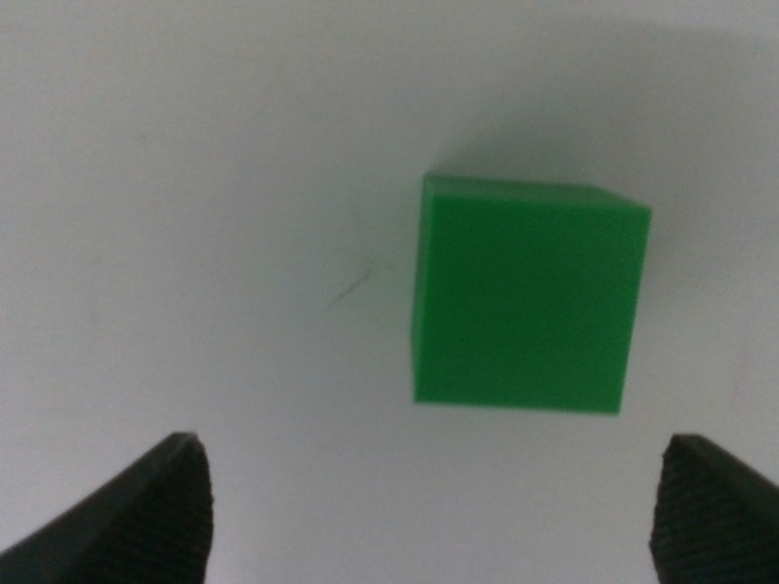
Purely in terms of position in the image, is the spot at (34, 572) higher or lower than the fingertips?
lower
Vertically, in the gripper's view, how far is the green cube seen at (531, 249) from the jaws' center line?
0.027 m up
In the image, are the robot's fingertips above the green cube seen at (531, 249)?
no
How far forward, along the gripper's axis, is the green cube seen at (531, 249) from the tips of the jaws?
0.049 m
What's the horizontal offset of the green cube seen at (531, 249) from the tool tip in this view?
0.023 m to the right
